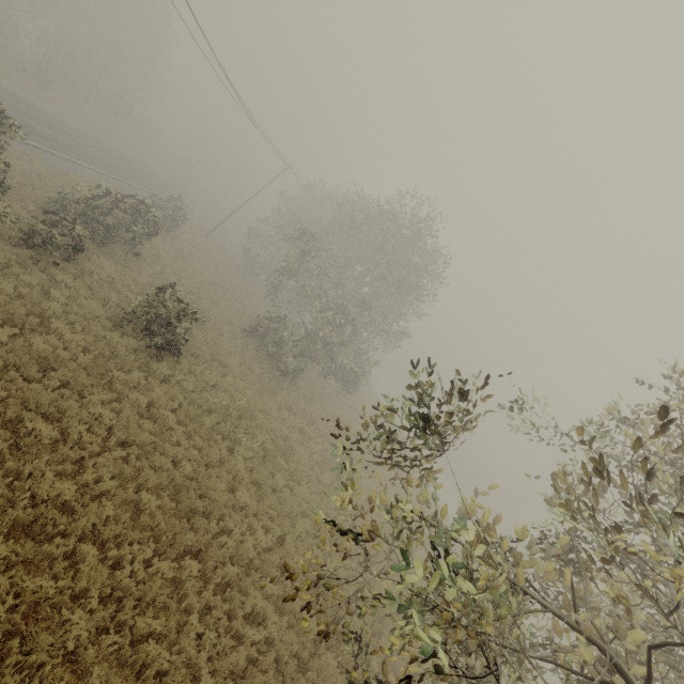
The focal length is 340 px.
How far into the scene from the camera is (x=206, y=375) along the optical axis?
50.9ft

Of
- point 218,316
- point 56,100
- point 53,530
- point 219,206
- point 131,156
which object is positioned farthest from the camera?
point 219,206

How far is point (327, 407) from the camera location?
25641 millimetres

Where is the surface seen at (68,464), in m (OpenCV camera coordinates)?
(-6.50, 2.91, 8.14)

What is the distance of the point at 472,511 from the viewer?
16.1 ft

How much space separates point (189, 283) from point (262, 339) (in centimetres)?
587

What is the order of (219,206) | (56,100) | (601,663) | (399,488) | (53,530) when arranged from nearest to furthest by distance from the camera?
(601,663) → (53,530) → (399,488) → (56,100) → (219,206)

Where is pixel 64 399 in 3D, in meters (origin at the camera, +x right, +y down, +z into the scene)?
(-7.68, 1.58, 9.48)

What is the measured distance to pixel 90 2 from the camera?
3275cm

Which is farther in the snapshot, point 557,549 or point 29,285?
point 29,285

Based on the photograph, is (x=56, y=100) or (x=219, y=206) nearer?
(x=56, y=100)

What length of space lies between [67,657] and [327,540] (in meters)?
9.32

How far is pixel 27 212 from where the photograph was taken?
13852 millimetres

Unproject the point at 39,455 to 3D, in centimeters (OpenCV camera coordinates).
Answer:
(-661, 248, 746)

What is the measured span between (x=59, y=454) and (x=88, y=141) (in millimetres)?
32151

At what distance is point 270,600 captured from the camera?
9.88 m

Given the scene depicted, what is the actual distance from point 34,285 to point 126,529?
8.63m

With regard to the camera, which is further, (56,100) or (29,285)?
(56,100)

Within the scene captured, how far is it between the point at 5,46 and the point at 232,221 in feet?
106

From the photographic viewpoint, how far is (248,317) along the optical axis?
27609 mm
